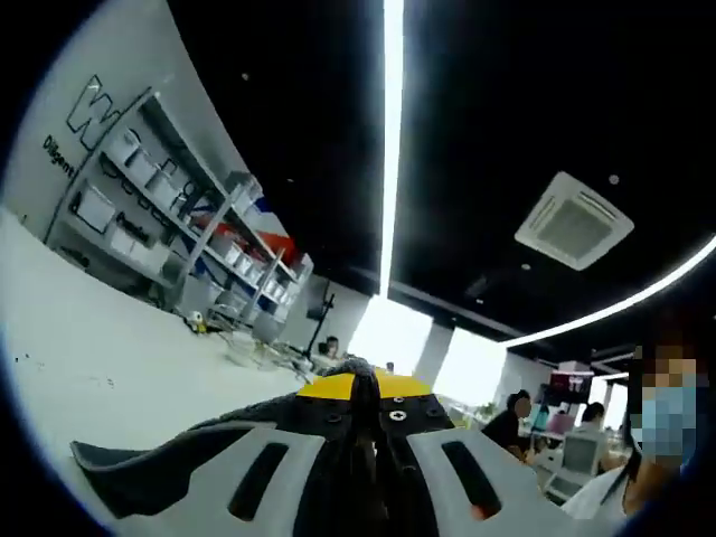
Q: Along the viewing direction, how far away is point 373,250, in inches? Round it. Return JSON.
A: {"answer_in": 169}
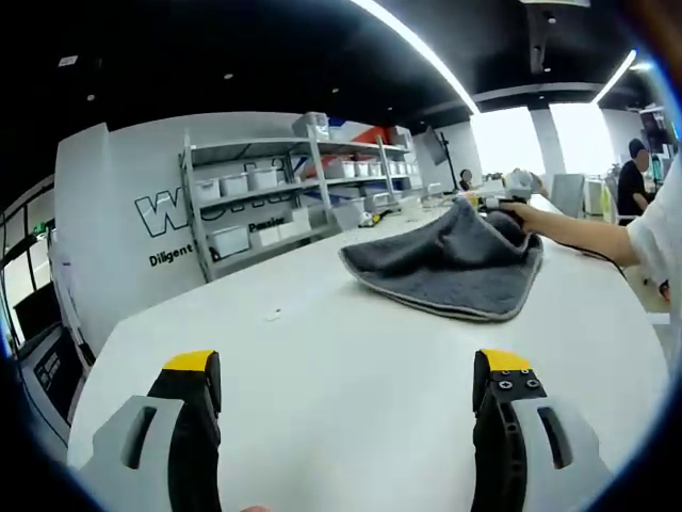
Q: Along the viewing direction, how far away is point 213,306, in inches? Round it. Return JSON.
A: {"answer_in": 20}
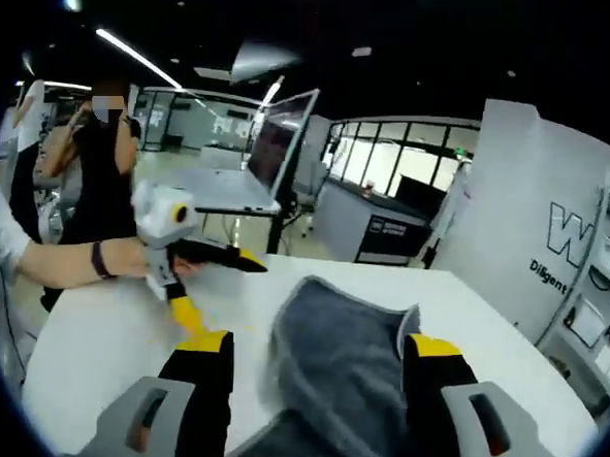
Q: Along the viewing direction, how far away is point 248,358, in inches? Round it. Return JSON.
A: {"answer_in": 9}
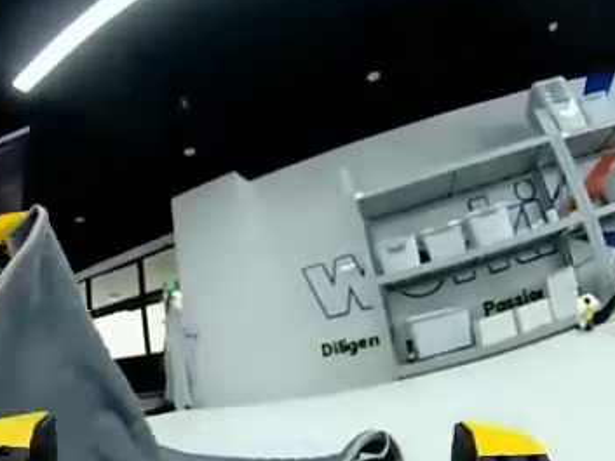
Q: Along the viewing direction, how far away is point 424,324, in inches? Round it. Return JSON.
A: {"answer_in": 87}
